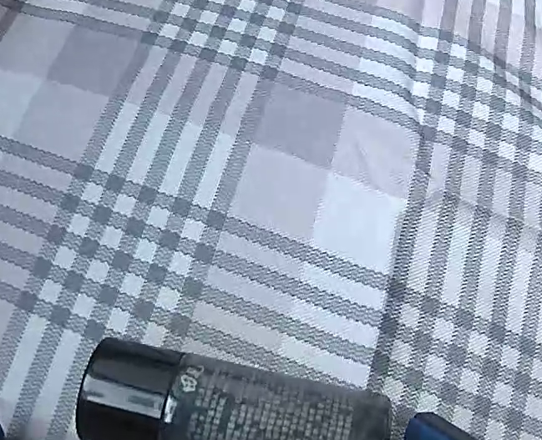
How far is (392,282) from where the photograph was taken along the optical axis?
171 mm

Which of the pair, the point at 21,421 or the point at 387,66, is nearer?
the point at 21,421

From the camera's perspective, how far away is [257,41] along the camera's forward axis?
20.5 centimetres

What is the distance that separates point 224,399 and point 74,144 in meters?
0.095

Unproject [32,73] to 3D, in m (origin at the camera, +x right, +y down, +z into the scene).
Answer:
(-0.079, -0.050, 0.195)

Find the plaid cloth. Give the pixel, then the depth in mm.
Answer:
(194, 92), 195 mm

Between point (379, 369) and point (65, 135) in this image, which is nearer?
point (379, 369)

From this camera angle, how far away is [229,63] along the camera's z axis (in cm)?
20.0

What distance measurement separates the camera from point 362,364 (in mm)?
161

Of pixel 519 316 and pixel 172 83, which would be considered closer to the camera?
pixel 519 316

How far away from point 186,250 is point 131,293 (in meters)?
0.019

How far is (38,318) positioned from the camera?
16.1 cm

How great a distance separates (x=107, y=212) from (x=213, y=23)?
3.07 inches

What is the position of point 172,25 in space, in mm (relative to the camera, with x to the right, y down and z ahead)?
(-33, -67, 206)

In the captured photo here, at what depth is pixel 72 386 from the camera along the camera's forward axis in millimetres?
154

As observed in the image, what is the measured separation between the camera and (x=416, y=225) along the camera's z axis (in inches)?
7.05

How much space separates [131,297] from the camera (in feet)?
0.543

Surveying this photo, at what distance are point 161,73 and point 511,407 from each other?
147 millimetres

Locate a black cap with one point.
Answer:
[127, 398]
